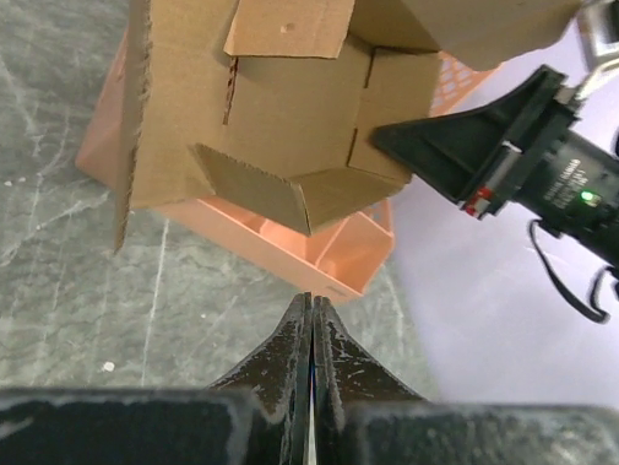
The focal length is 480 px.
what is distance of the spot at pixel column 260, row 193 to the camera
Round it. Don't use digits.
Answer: Seven inches.
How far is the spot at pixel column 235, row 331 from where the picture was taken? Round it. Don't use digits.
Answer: Seventeen inches.
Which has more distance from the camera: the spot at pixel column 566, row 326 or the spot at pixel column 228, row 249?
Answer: The spot at pixel column 566, row 326.
